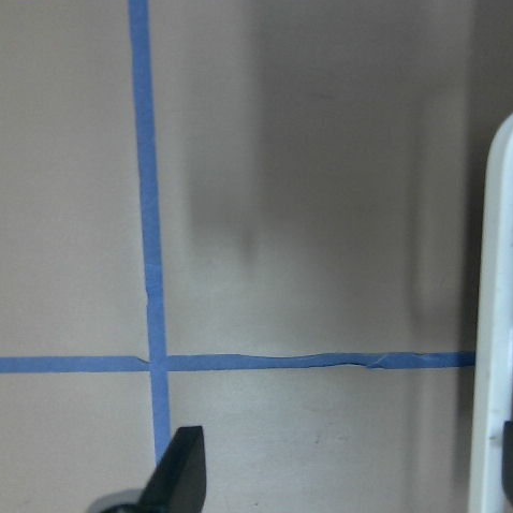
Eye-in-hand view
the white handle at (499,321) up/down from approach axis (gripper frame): 3.3 cm up.
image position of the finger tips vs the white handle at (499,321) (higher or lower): Lower.
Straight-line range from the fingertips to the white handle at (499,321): 6.5 cm.
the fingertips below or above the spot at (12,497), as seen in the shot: Above.
